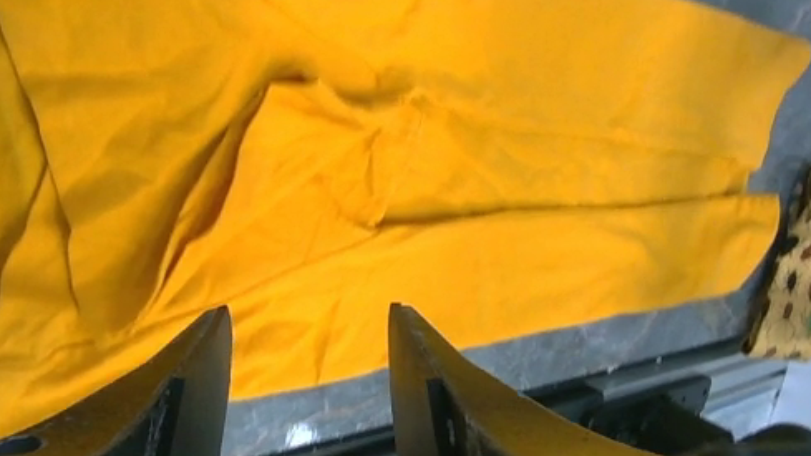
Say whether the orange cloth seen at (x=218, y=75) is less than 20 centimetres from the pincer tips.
Yes

